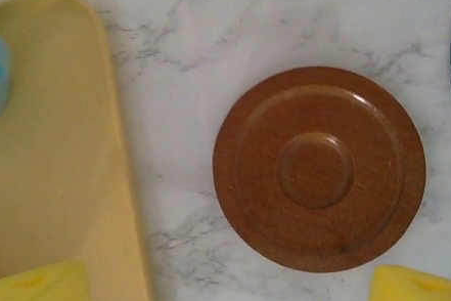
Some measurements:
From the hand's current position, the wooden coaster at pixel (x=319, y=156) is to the right.
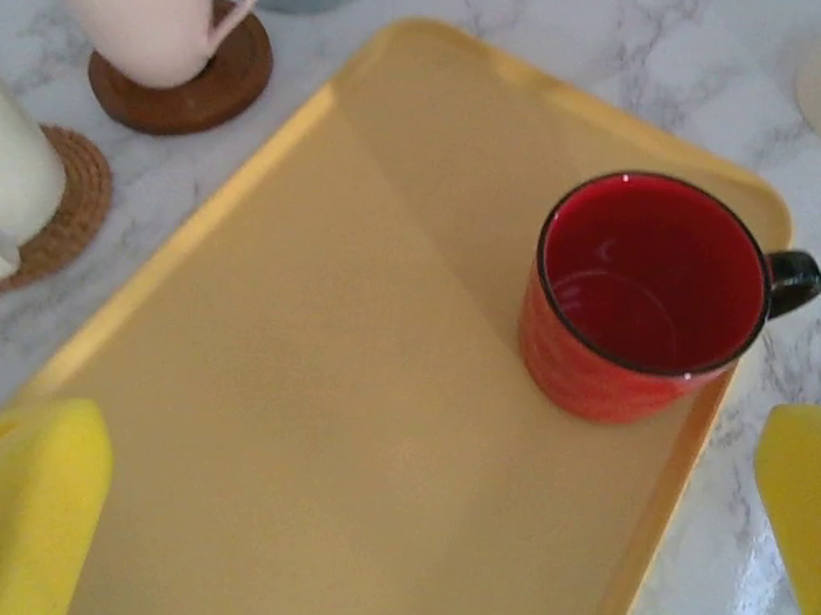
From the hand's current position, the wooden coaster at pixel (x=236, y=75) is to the left.
